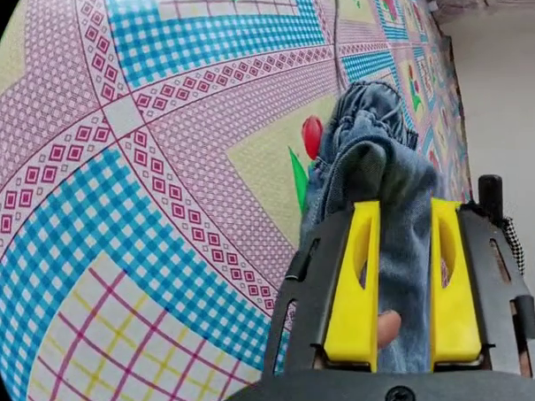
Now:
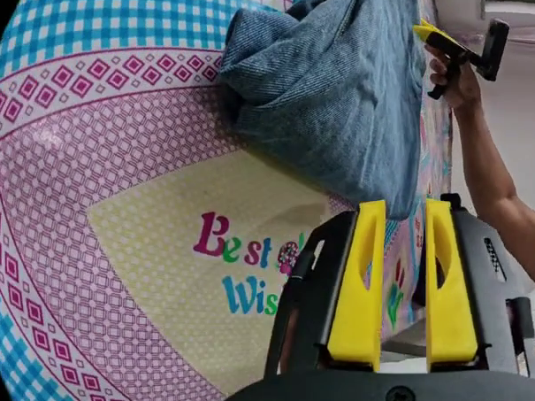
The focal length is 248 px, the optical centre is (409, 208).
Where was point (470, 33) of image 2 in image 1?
out of view
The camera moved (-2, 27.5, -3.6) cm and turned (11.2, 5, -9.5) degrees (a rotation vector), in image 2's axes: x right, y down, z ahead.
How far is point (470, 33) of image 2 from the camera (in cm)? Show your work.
Match in image 1: out of view, so can't triangulate
Depth ~ 159.9 cm
